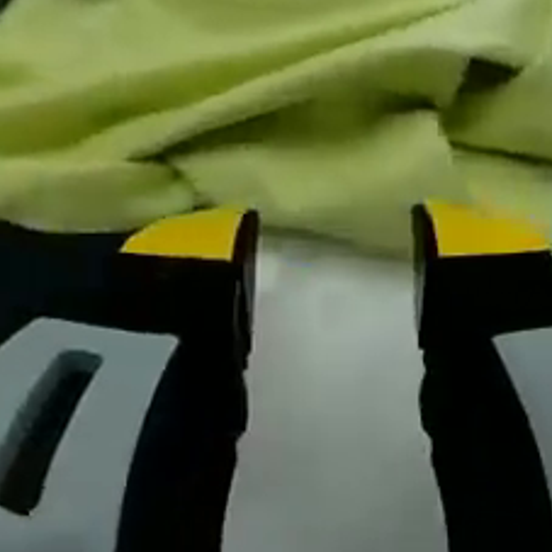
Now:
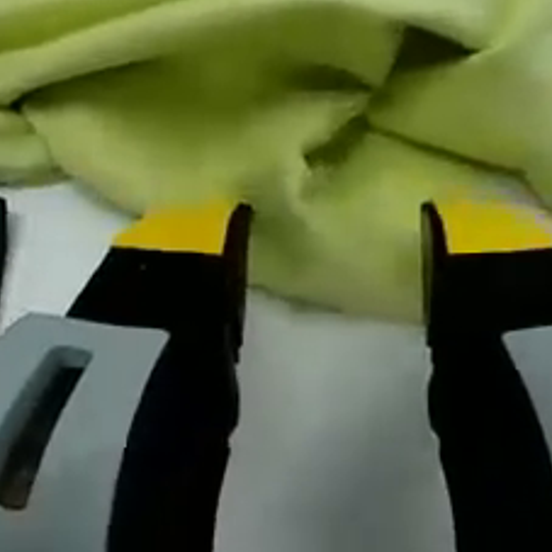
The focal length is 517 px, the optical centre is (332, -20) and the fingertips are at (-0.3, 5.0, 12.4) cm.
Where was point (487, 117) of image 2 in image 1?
[534, 122]
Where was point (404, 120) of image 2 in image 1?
[474, 133]
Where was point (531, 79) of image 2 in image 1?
out of view
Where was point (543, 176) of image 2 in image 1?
out of view
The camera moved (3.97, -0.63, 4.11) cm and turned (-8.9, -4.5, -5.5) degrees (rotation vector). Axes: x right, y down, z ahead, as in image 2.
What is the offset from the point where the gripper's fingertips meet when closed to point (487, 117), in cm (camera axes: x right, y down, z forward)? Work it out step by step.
Match in image 1: (534, 122)
Lens distortion: too large to triangulate
Estimated depth: about 13.1 cm
Right of the camera: about 4.2 cm
Down from the camera: about 3.7 cm
Offset = (right, down, depth) - fingertips = (4.2, 3.7, 13.1) - (-0.3, 5.0, 12.4) = (4.5, -1.3, 0.7) cm
If I closed now, would that point be between the fingertips? maybe
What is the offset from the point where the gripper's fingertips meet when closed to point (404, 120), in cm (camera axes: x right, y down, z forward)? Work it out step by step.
Match in image 1: (474, 133)
Lens distortion: noticeable, but triangulation still works here
Corrected for the turn = (474, 133) rotated by (8.9, 4.5, 5.5) degrees = (501, 66)
Parallax in x = 501 - 404 = 97 px
Pixels from centre = 501 - 332 = 169 px
Depth = (focal length * move right - pixels from centre * move ahead) / parallax = (517 * 3.97 - 169 * 4.11) / 97 = (2052.49 - 694.59) / 97 = 1357.9 / 97 = 14.0 cm
Right of the camera = (x - centre x) * depth / focal length = (404 - 332) * 14.0 / 517 = 1.9 cm
Down from the camera = (y - centre y) * depth / focal length = (120 - (-20)) * 14.0 / 517 = 3.8 cm
Offset = (right, down, depth) - fingertips = (1.9, 3.8, 14.0) - (-0.3, 5.0, 12.4) = (2.2, -1.2, 1.6) cm
If I closed now, would that point be between the fingertips? no
